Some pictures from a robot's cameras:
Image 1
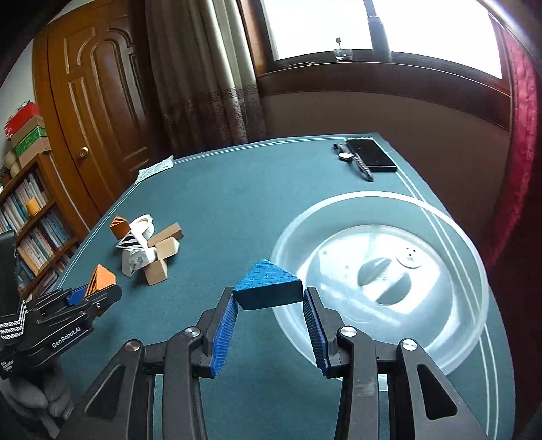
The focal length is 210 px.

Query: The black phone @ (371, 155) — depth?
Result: Roughly 15 inches.
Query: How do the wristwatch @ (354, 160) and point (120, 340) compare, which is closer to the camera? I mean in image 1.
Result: Point (120, 340).
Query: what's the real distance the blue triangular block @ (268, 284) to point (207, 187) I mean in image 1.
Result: Roughly 14 inches.
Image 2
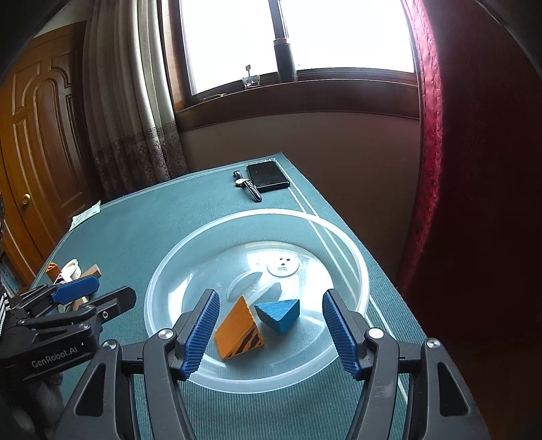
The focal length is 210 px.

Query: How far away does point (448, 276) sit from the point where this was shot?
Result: Roughly 15 inches.
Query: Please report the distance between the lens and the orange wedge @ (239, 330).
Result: Roughly 6 inches.
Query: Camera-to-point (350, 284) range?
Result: Roughly 8 inches.
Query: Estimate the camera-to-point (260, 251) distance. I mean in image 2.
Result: Roughly 11 inches.
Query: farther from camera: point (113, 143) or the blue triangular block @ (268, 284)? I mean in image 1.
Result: Point (113, 143).
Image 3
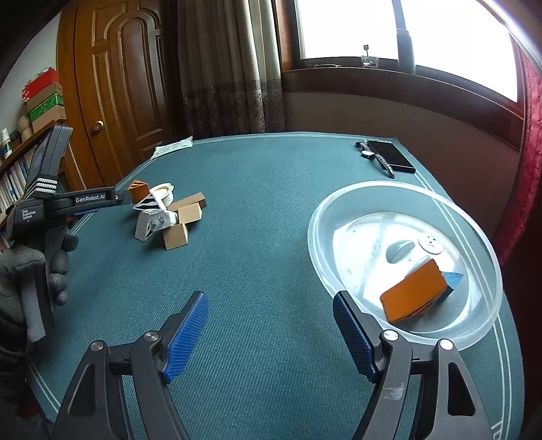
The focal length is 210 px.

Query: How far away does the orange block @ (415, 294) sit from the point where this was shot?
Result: Roughly 5 inches.
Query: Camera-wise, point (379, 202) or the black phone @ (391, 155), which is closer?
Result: Point (379, 202).
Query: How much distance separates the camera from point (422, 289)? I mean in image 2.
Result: Roughly 17 inches.
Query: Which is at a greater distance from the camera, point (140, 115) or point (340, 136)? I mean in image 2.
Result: Point (140, 115).
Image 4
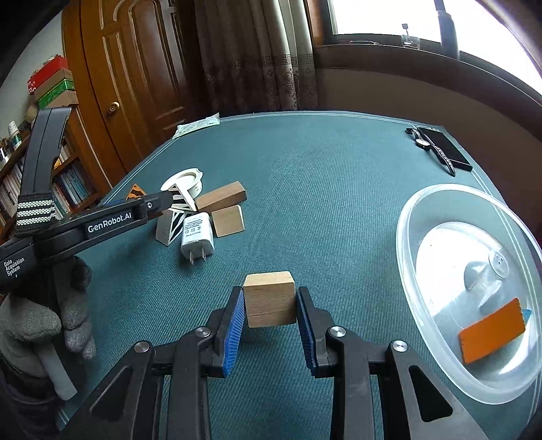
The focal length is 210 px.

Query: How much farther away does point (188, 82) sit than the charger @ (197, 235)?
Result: Roughly 28 inches.
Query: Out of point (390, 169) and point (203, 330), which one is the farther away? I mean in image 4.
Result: Point (390, 169).
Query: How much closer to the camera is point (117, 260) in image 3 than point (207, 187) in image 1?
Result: 7 inches.
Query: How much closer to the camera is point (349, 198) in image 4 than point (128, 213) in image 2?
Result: 9 inches.
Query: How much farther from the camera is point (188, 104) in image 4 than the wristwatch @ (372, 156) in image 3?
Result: 23 inches.
